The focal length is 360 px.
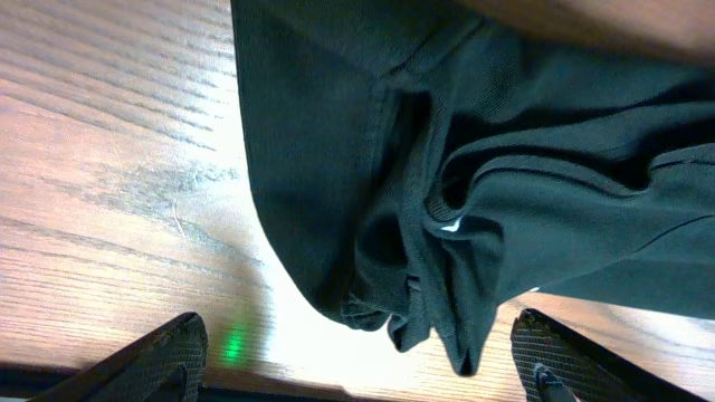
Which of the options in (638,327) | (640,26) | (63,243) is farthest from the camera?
(638,327)

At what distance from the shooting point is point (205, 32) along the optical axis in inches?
5.81

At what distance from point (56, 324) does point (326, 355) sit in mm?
180

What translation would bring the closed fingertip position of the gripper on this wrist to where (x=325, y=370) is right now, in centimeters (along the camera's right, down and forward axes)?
(-2.6, 9.7, 18.6)

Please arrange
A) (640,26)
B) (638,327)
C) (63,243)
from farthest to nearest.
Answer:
(638,327) > (63,243) > (640,26)

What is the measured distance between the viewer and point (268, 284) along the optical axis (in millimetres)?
227

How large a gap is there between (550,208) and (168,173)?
20.0 centimetres

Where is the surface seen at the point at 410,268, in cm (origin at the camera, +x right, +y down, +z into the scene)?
(2.4, 3.2, 17.7)

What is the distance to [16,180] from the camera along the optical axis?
177 millimetres

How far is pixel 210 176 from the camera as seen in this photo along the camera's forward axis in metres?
0.184

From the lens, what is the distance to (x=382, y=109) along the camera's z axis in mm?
164

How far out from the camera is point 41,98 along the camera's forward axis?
0.515 ft

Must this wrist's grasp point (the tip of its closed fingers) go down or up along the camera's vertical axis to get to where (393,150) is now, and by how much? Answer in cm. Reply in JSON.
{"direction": "up", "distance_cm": 5.8}

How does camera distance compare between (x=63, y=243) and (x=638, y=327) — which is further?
(x=638, y=327)

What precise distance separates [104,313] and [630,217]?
0.326 metres

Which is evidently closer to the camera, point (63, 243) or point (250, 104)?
point (250, 104)

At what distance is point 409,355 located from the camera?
0.912ft

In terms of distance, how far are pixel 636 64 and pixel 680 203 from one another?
9.0 centimetres

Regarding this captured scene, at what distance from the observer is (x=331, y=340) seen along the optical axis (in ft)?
0.857

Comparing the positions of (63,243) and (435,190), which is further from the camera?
(63,243)

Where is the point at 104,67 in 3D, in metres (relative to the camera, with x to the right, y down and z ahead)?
(-0.108, -0.057, 0.152)

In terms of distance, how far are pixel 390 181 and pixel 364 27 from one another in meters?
0.068

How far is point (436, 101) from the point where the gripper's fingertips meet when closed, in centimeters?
10.4

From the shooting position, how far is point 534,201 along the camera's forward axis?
0.192m

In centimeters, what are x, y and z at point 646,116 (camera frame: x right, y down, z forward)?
(13.8, -4.1, 17.3)

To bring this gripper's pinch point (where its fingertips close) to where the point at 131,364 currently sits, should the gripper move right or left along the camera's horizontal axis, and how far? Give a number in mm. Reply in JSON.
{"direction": "left", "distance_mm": 41}

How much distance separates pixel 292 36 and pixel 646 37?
0.513 ft
